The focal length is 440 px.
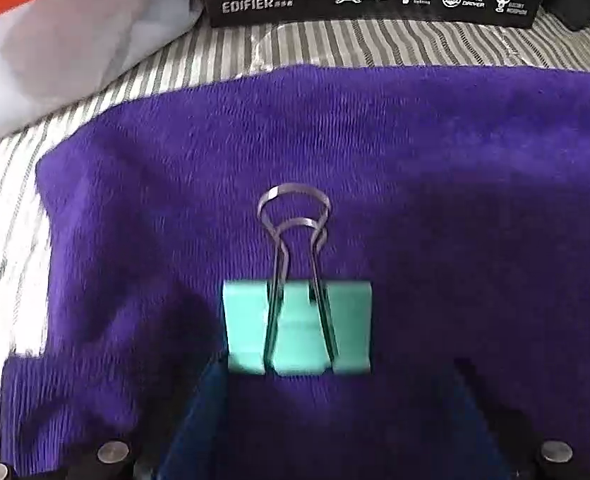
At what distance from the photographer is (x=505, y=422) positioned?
78 mm

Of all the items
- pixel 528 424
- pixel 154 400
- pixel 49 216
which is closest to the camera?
pixel 528 424

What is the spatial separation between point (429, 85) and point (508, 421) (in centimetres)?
12.0

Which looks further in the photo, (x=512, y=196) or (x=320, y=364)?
(x=512, y=196)

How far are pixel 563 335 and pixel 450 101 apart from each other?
9.6cm

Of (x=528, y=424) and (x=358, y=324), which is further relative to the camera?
(x=358, y=324)

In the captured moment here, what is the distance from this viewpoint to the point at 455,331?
0.418 feet

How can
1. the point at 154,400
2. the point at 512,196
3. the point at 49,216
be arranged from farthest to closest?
the point at 512,196, the point at 49,216, the point at 154,400

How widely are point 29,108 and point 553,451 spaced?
9.57 inches

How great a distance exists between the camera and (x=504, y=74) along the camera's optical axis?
0.149 m

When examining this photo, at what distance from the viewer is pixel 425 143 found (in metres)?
0.160

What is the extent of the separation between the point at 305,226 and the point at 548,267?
9.0 cm

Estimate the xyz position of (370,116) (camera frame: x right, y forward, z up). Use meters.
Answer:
(0.027, 0.153, 0.045)

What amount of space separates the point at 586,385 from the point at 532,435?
0.064 m

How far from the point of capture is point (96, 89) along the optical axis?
0.202 metres

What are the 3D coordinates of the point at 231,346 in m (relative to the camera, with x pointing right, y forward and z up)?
(-0.019, 0.121, -0.030)

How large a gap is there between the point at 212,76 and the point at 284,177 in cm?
9.0

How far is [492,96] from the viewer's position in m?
0.152

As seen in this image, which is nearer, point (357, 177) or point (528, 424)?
point (528, 424)

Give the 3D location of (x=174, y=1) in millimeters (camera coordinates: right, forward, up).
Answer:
(-69, 208, 131)

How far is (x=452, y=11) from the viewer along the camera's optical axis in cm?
22.8

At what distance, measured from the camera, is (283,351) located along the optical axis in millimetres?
120

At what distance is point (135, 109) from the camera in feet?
0.469
